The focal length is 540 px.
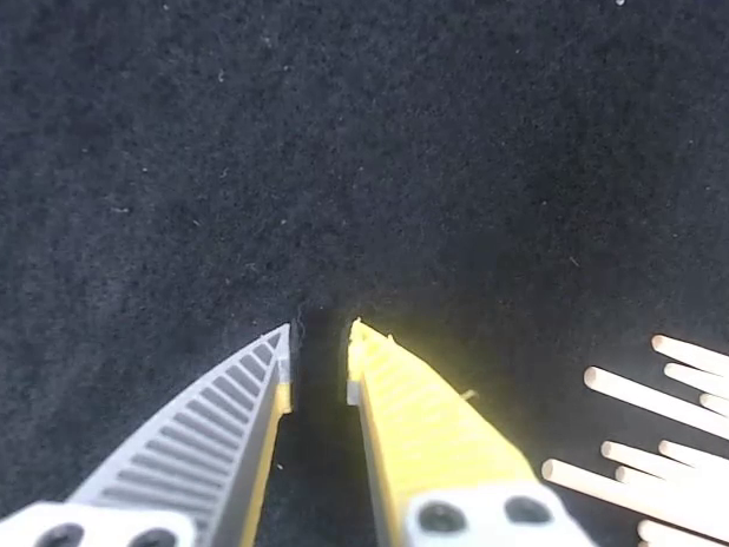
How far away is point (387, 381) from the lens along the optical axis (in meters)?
0.103

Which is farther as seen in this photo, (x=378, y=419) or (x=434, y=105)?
(x=434, y=105)

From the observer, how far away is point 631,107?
138mm

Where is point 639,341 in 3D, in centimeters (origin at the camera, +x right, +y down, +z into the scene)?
(7.3, 1.8, 14.5)

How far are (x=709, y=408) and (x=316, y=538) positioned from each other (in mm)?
112

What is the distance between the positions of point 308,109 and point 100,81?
0.152ft

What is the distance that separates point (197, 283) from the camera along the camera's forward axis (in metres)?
0.125

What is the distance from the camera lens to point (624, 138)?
139 mm

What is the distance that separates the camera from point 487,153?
5.25 inches

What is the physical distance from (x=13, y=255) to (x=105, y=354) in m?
0.030

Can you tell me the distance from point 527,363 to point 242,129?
0.092m

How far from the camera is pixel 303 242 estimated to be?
0.421ft

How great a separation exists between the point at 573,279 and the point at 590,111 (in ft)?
0.141

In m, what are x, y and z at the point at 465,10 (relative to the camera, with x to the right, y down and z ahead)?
(0.024, -0.064, 0.129)

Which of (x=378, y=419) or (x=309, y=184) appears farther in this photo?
(x=309, y=184)

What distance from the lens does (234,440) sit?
0.094m

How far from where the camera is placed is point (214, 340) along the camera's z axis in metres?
0.127

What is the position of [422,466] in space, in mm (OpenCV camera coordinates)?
(9, 29, 80)

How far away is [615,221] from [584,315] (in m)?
0.026

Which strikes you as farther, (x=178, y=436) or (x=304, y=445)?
(x=304, y=445)

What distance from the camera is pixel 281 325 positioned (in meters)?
0.129
